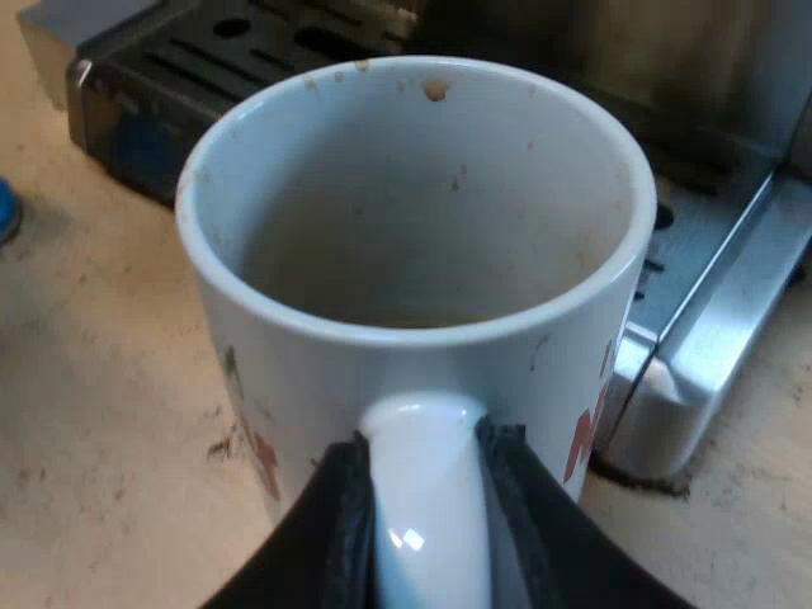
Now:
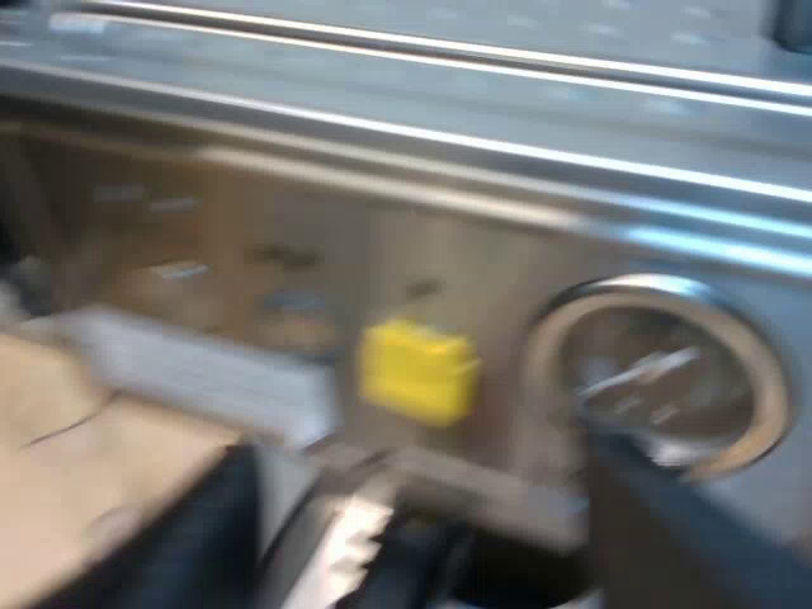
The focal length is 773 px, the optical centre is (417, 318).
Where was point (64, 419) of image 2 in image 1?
out of view
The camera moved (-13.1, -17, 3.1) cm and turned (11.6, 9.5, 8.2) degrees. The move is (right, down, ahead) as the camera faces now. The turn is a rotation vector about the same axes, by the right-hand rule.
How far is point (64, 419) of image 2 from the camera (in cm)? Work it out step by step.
Same point in image 1: out of view, so can't triangulate
Depth ≈ 54.7 cm
